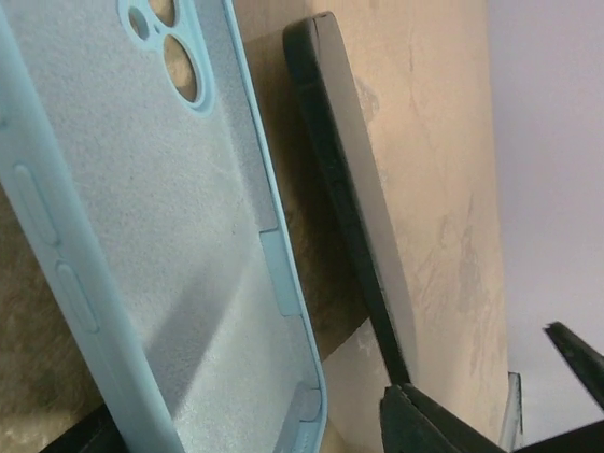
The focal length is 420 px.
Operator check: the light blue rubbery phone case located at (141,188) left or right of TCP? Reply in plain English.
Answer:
To grasp the light blue rubbery phone case located at (141,188), the jaws have to slide left.
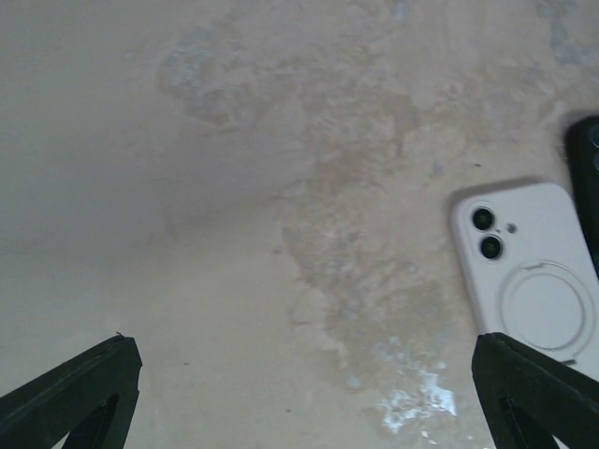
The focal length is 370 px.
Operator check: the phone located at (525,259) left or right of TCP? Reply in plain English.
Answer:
To grasp the phone located at (525,259), the jaws have to slide right.
